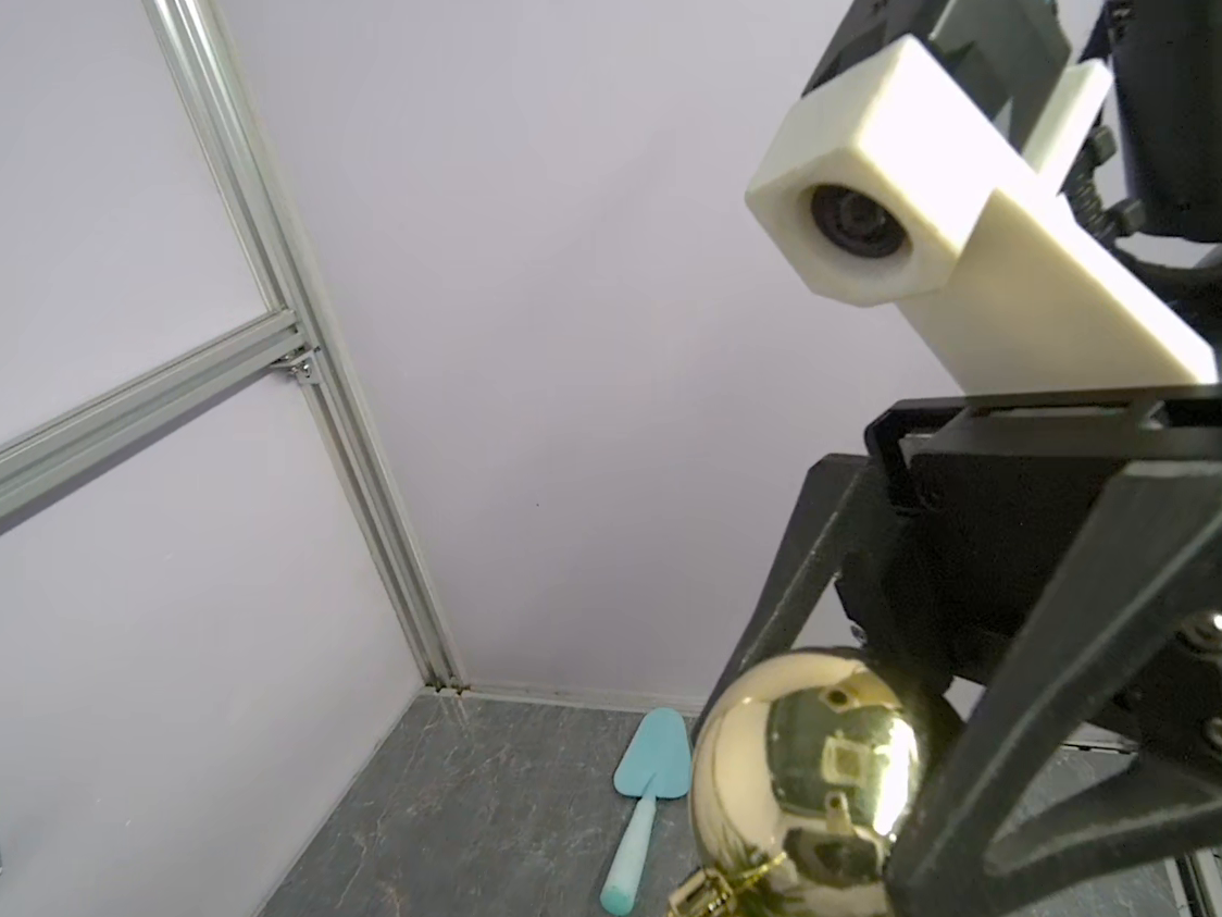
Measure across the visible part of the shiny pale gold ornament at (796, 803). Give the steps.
Actual size ≈ 3.5 cm
Opposite edges: (692, 786), (900, 820)
Apparent size = sqrt((900 - 692)^2 + (820 - 786)^2) = 211 px
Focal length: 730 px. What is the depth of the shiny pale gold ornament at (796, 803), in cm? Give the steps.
Depth = focal length * actual size / apparent size = 730 * 3.5 / 211 = 12.1 cm
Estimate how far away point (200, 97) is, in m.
0.593
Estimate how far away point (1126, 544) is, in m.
0.107
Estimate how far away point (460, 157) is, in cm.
58.1
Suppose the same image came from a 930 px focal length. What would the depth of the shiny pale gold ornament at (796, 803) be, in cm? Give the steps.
Depth = focal length * actual size / apparent size = 930 * 3.5 / 211 = 15.4 cm
